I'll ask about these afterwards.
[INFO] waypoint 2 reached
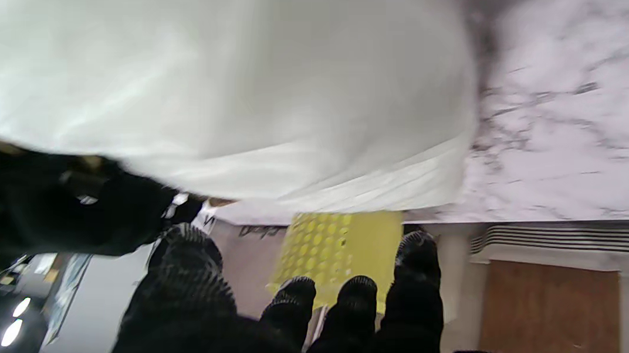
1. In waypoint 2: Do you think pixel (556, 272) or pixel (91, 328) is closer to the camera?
Pixel (556, 272).
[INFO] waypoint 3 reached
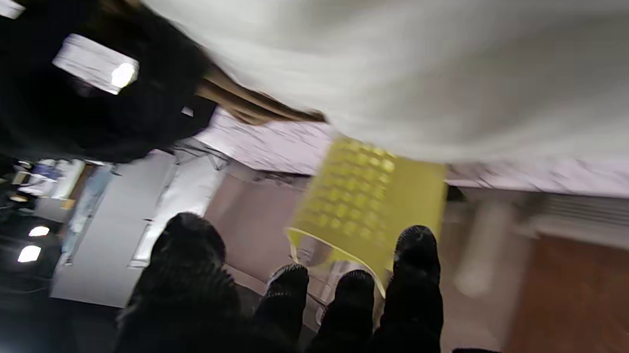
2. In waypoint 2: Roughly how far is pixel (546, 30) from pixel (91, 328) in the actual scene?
455.6 cm.
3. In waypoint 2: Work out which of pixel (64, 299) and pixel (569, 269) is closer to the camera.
Pixel (569, 269).
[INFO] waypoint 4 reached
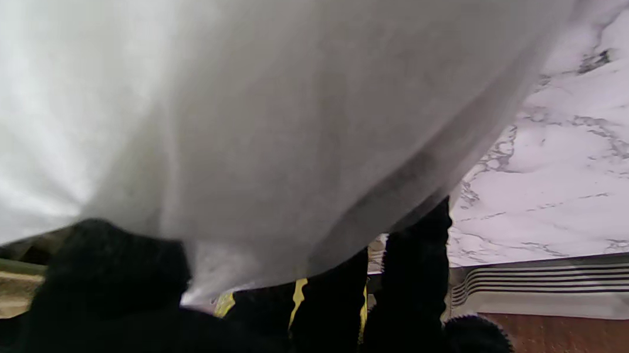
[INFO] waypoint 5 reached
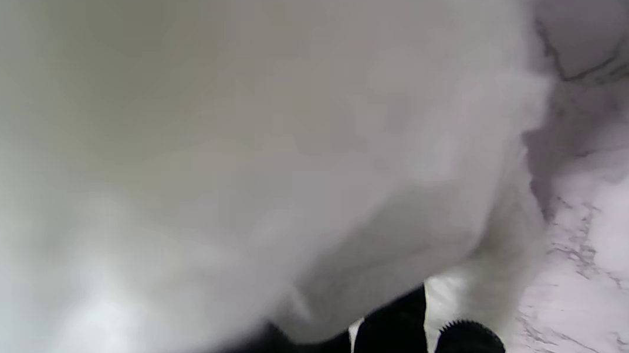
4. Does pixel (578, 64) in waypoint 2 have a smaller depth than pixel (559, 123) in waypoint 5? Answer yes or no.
No.
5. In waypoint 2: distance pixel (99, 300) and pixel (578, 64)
442.9 cm.
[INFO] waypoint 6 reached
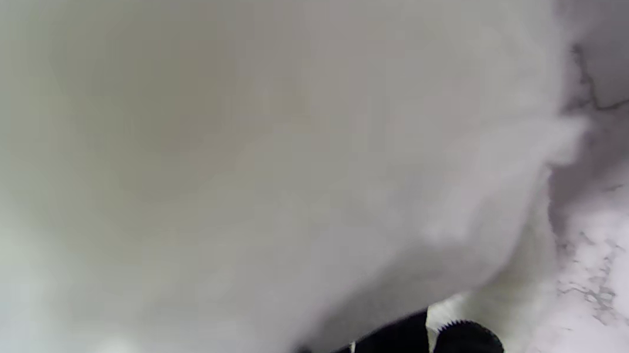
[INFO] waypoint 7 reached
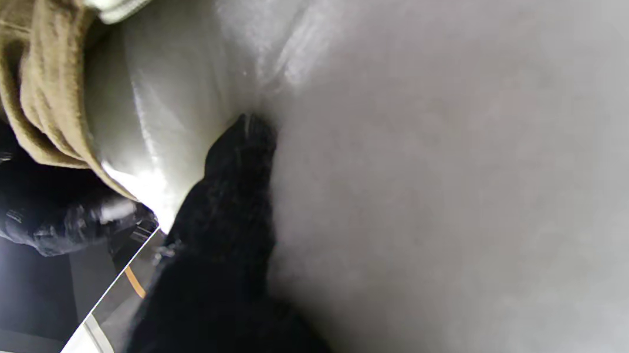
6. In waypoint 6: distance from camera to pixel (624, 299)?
14.4 cm.
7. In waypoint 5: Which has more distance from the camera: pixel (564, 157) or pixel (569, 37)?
Pixel (564, 157).
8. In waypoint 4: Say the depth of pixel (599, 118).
16.4 cm.
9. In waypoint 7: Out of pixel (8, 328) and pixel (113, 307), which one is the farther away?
Pixel (8, 328).
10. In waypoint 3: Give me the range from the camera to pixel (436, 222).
40.6 cm.
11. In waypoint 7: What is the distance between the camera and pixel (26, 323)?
280.2 cm.
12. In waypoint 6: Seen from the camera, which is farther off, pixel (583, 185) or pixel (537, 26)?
Pixel (583, 185).
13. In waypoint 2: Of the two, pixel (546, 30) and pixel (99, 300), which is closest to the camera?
Pixel (546, 30).
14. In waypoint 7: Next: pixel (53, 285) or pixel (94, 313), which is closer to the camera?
Pixel (94, 313).
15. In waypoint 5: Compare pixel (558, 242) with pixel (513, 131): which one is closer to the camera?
Pixel (513, 131).
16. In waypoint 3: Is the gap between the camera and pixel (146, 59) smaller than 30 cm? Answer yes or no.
Yes.
